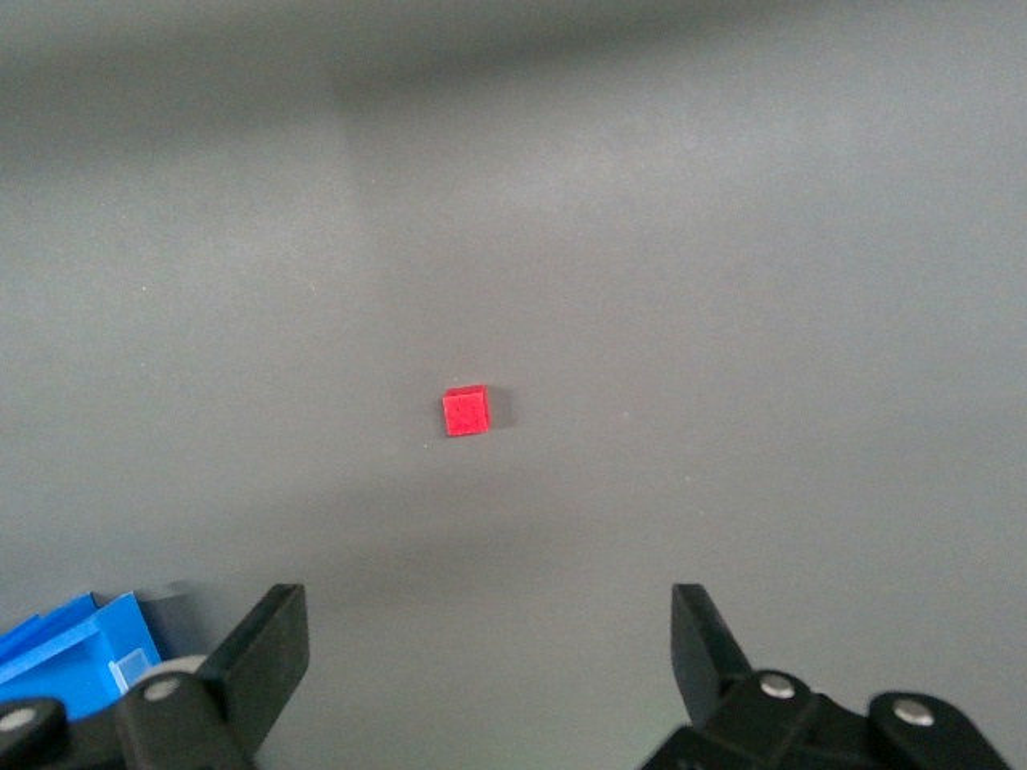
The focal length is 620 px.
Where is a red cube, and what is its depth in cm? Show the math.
Location: (466, 405)
Opposite edges: (463, 386), (469, 434)
Size in pixels = √((469 − 463)² + (434 − 386)²) = 48 px
Actual size ≈ 4.5 cm
Depth = focal length × actual size ÷ size in pixels = 620 × 4.5 ÷ 48 = 58.1 cm
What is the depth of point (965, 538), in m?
0.606
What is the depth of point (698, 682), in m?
0.125
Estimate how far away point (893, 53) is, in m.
0.523
